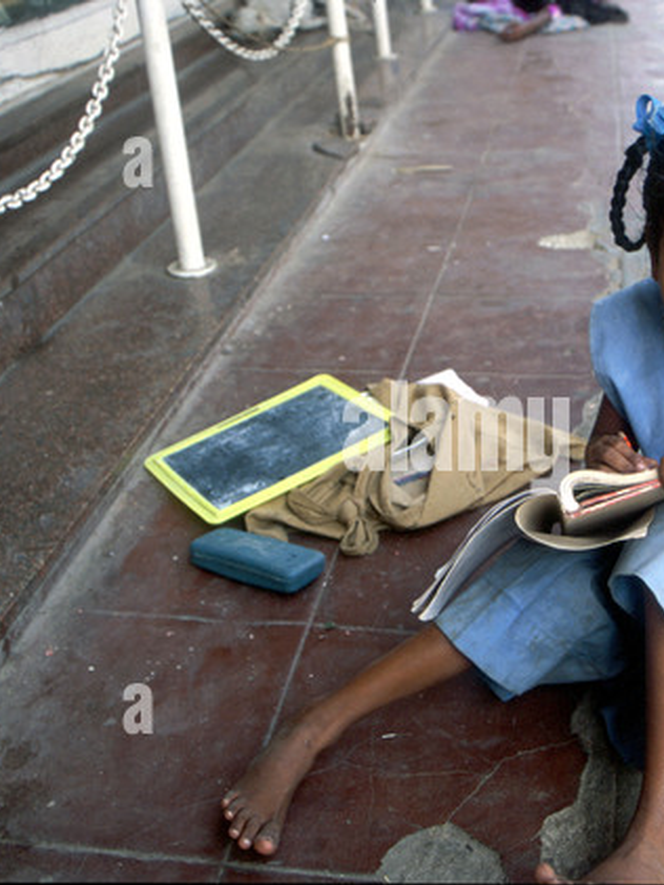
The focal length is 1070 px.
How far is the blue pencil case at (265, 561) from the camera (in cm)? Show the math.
Edge pixels: (190, 544), (320, 575)
Real span ≈ 25.4 cm
Span in the image = √((320 - 190)² + (575 - 544)²) = 134 px
Distance from the camera = focal length × real span / span in the image = 1070 × 25.4 / 134 = 202.8 cm
